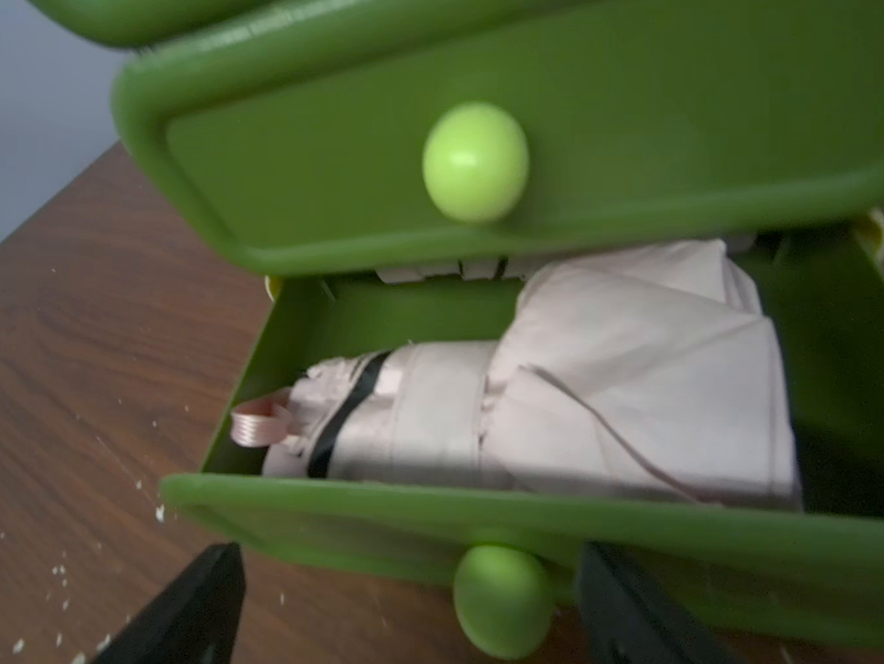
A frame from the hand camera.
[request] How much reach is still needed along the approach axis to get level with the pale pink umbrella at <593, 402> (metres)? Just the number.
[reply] 0.024
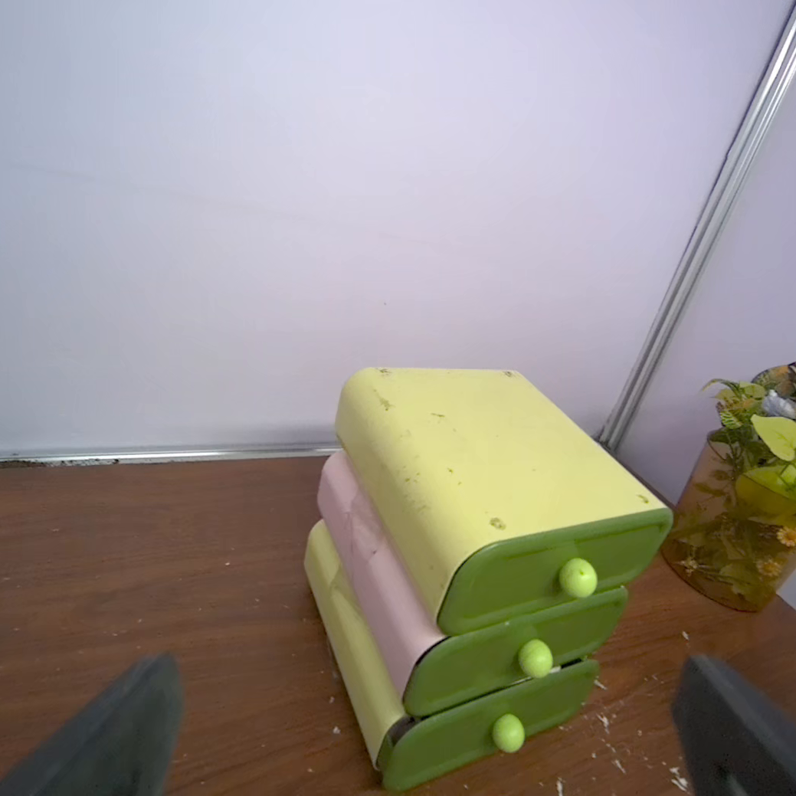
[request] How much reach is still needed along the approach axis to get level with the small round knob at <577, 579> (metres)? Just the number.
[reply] 0.177
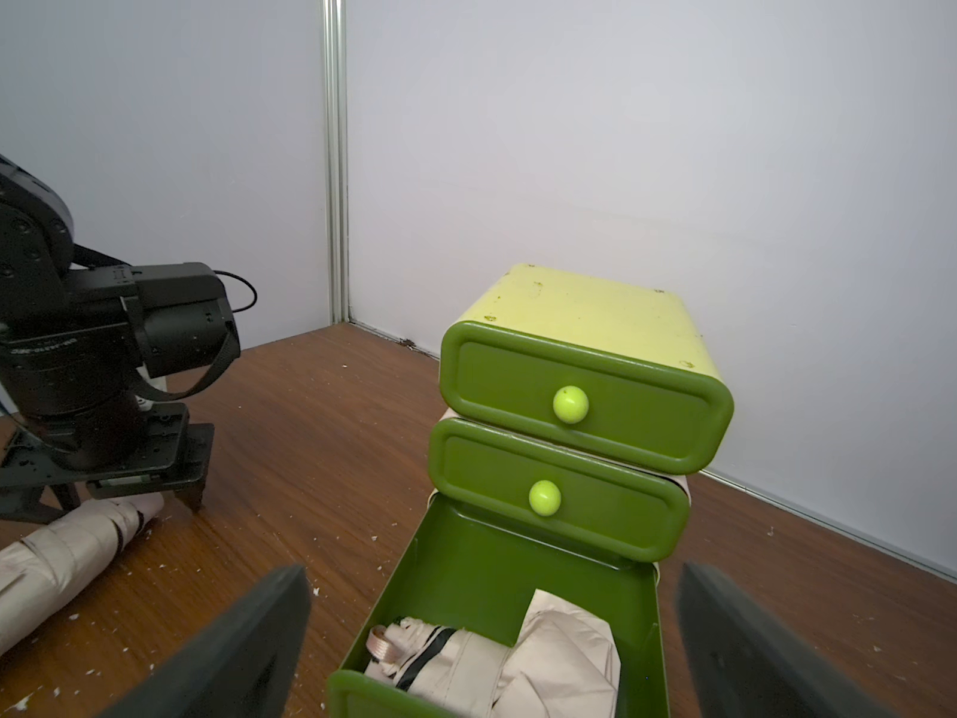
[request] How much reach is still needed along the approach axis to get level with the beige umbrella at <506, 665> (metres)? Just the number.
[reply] 0.082
